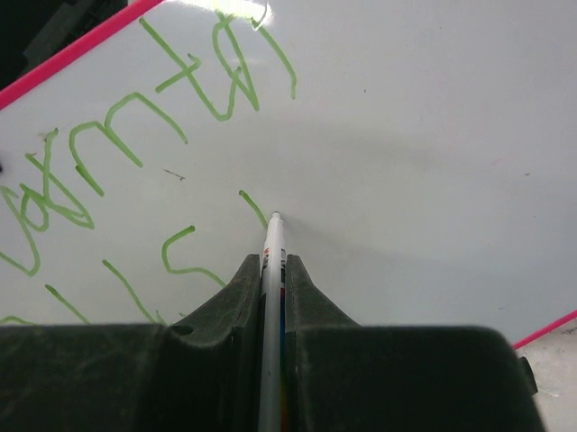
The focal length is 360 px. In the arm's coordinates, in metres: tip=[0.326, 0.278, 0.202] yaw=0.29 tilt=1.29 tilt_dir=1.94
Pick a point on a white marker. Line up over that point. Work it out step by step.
White marker: pixel (269, 409)
Where the gripper would land: (276, 264)
Offset right in the image ≈ 0.015 m
Offset up in the image ≈ -0.049 m
Image right, in the arm's axes = (cos(yaw), sin(yaw)) = (cos(0.29), sin(0.29)) = (0.958, 0.286)
Image up, in the arm's axes = (-sin(yaw), cos(yaw)) = (-0.286, 0.958)
Move = offset right × image right + offset up × image up = 0.015 × (0.958, 0.286) + (-0.049) × (-0.286, 0.958) = (0.028, -0.043) m
Goal = tip + move = (0.326, 0.278) + (0.028, -0.043) = (0.354, 0.235) m
Length of the move = √(0.028² + (-0.043)²) = 0.051 m
Lined up already (within 0.02 m)? 0.051 ≥ 0.02, so no
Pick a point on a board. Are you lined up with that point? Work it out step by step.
Board: pixel (403, 130)
Where the gripper would land: (276, 264)
Offset right in the image ≈ 0.061 m
Offset up in the image ≈ 0.071 m
Image right, in the arm's axes = (cos(yaw), sin(yaw)) = (cos(0.29), sin(0.29)) = (0.958, 0.286)
Image up, in the arm's axes = (-sin(yaw), cos(yaw)) = (-0.286, 0.958)
Move = offset right × image right + offset up × image up = 0.061 × (0.958, 0.286) + 0.071 × (-0.286, 0.958) = (0.038, 0.085) m
Goal = tip + move = (0.326, 0.278) + (0.038, 0.085) = (0.364, 0.363) m
Length of the move = √(0.038² + 0.085²) = 0.093 m
Lined up (within 0.02 m)? 0.093 ≥ 0.02, so no
